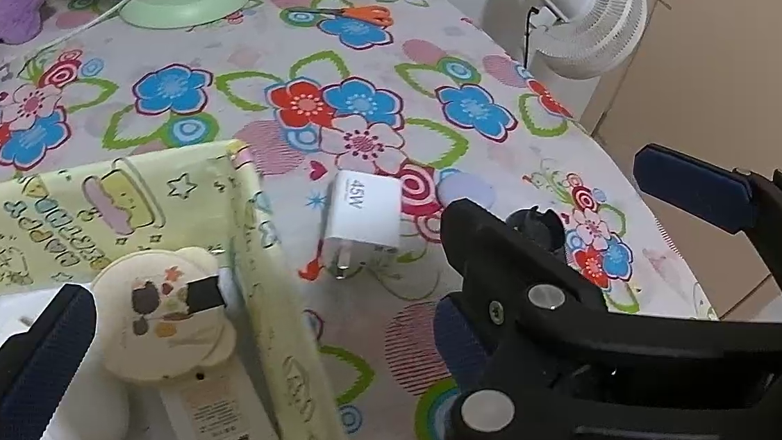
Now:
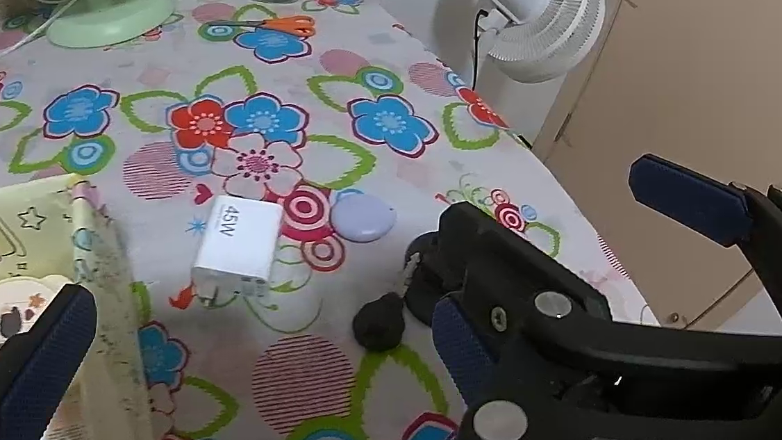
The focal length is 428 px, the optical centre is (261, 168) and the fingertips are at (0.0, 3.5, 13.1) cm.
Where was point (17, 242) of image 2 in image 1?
[158, 213]
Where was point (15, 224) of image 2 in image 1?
[162, 193]
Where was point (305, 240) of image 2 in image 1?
[417, 215]
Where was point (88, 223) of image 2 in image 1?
[262, 187]
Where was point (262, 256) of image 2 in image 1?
[391, 226]
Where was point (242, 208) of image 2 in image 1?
[367, 182]
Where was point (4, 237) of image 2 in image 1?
[145, 206]
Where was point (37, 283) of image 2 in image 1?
[171, 256]
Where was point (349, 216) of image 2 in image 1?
[453, 193]
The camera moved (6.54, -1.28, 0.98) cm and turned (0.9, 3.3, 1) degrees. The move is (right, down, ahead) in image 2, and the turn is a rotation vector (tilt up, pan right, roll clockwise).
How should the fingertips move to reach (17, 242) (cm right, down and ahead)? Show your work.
Match in image 1: (158, 213)
Lens distortion: too large to triangulate
Depth by eye ≈ 19.8 cm
Right of the camera ≈ -12.9 cm
Down from the camera ≈ 3.9 cm
Offset = (right, down, depth) − fingertips = (-12.9, 3.9, 19.8) − (0.0, 3.5, 13.1) = (-12.9, 0.4, 6.7) cm
Between the fingers? no
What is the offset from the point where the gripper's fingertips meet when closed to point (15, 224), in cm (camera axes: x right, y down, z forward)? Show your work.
Match in image 1: (162, 193)
Lens distortion: too large to triangulate
Depth by eye ≈ 19.1 cm
Right of the camera ≈ -12.5 cm
Down from the camera ≈ 2.9 cm
Offset = (right, down, depth) − fingertips = (-12.5, 2.9, 19.1) − (0.0, 3.5, 13.1) = (-12.5, -0.6, 6.0) cm
Between the fingers? no
